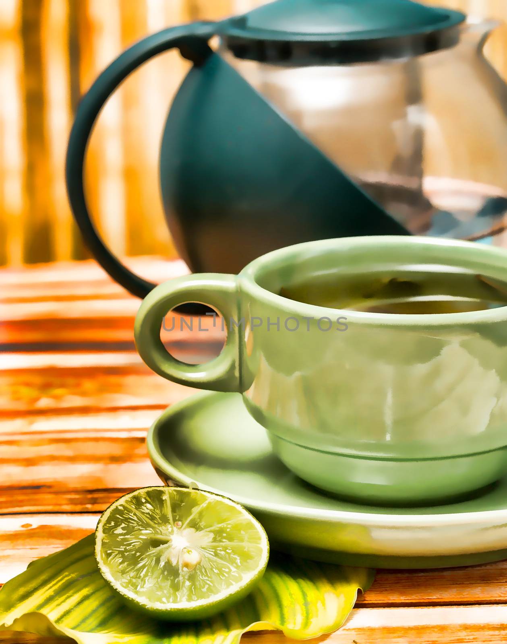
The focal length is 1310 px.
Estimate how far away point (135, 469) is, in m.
0.412
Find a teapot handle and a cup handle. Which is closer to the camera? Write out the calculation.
Teapot handle: pixel (89, 114), depth ≈ 47.7 cm
Cup handle: pixel (174, 298), depth ≈ 37.6 cm
Depths: 37.6 < 47.7
Answer: cup handle
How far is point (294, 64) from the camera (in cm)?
45.5
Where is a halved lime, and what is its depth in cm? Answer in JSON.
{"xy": [180, 550], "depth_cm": 33.5}
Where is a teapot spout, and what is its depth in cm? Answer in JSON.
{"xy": [479, 31], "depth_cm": 47.9}
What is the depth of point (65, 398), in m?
0.468
